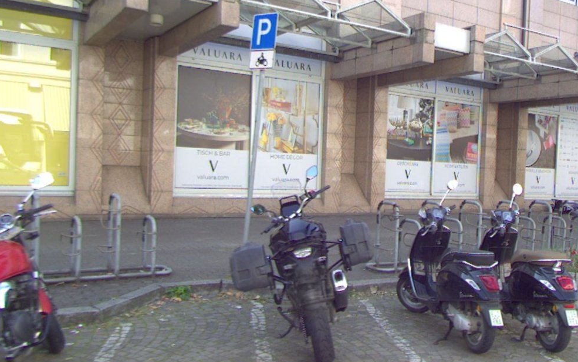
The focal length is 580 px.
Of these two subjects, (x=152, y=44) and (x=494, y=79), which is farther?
(x=494, y=79)

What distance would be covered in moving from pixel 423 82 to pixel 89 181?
8.75m

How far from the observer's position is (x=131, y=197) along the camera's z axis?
11.7 meters

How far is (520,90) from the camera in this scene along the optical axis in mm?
15052

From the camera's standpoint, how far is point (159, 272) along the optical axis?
6.94m

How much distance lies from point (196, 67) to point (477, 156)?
27.9 feet

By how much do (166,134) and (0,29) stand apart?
328cm

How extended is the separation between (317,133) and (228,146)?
2.25 metres

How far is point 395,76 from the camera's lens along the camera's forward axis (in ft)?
44.3

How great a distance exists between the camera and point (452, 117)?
15.9 meters

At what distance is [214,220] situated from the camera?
37.4 ft

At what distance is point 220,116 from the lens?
12746mm

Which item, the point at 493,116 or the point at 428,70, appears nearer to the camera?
the point at 428,70

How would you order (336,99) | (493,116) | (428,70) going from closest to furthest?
1. (428,70)
2. (336,99)
3. (493,116)

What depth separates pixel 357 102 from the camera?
14712mm

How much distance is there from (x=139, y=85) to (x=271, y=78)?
2824mm

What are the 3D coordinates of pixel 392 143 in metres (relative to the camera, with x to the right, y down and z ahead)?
(2.74, -0.96, 14.99)

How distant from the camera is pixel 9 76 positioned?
1133 cm

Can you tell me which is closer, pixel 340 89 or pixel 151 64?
pixel 151 64

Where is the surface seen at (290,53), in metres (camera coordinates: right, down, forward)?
(0.05, -2.80, 13.36)

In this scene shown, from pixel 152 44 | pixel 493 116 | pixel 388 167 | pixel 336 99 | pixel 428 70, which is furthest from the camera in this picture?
pixel 493 116

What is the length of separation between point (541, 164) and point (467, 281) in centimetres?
1466

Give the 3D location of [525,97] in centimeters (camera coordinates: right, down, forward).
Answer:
(703, -239, 1658)
